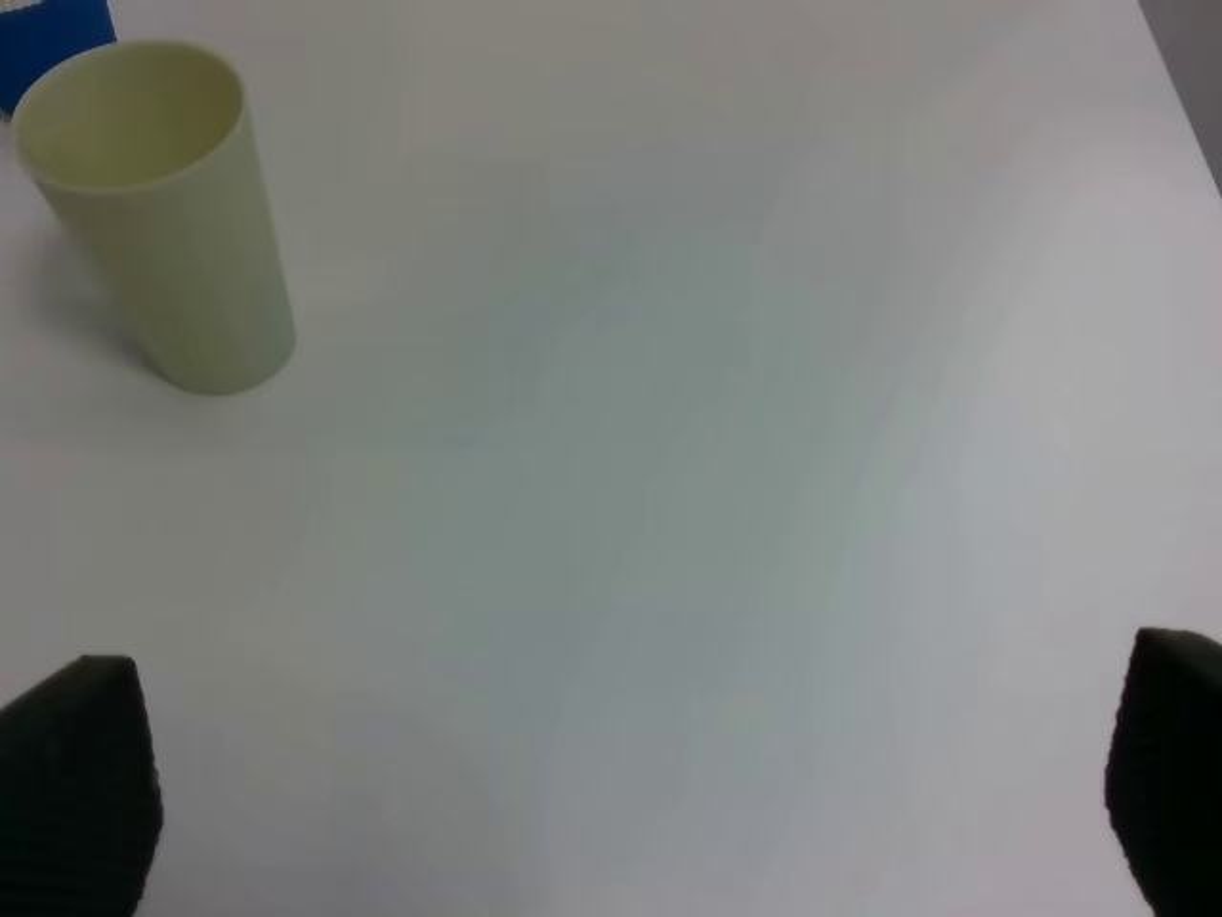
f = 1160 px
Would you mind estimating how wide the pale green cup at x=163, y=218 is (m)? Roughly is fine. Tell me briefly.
To fit around the pale green cup at x=163, y=218, the fingers should spread 0.06 m.

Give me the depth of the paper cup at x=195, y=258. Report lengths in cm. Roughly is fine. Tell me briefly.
Looking through the camera, the paper cup at x=195, y=258 is about 39 cm away.

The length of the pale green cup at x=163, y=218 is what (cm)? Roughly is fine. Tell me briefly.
The estimate for the length of the pale green cup at x=163, y=218 is 13 cm.

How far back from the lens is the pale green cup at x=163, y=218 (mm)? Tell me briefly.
In camera coordinates, the pale green cup at x=163, y=218 has a depth of 364 mm.

